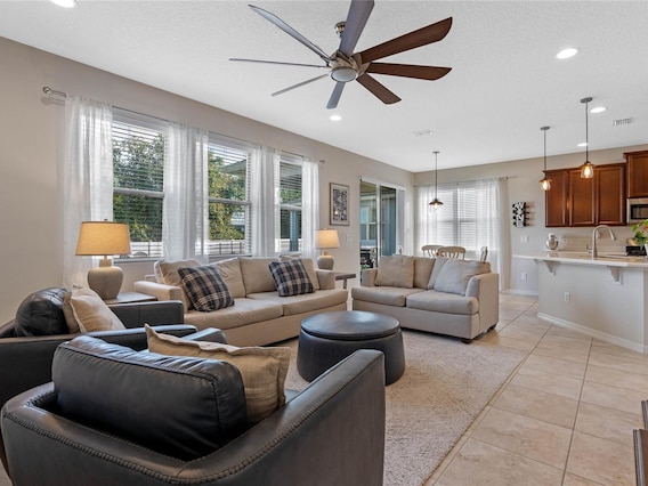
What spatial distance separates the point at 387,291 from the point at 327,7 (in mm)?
3018

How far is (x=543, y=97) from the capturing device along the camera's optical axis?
3759mm

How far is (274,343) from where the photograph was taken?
367 centimetres

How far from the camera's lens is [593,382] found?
8.57 ft

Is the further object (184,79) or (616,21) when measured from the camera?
(184,79)

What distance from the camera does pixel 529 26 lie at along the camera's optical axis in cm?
251

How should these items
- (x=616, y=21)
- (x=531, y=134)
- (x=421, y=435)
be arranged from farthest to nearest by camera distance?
(x=531, y=134)
(x=616, y=21)
(x=421, y=435)

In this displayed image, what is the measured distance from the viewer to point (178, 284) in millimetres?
3288

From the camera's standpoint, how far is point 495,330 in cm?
413

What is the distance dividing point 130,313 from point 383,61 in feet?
9.39

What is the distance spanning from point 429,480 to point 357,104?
3.67 meters

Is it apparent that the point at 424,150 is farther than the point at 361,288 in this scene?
Yes

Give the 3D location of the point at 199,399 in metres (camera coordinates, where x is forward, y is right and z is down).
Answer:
(0.76, -0.27, 0.34)

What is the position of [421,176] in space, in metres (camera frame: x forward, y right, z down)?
(8.18, 2.33, -1.59)

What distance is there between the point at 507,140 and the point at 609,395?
4187 millimetres

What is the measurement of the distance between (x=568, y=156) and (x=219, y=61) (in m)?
6.25

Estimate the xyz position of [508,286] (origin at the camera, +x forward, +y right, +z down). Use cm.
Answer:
(687, 372, 89)

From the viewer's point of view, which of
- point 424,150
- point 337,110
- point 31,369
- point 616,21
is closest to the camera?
point 31,369

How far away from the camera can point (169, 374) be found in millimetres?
807

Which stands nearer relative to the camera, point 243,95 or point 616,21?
point 616,21

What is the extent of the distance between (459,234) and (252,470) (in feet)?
24.7

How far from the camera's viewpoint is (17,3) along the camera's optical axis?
97.1 inches

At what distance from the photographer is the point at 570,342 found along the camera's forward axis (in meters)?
3.58
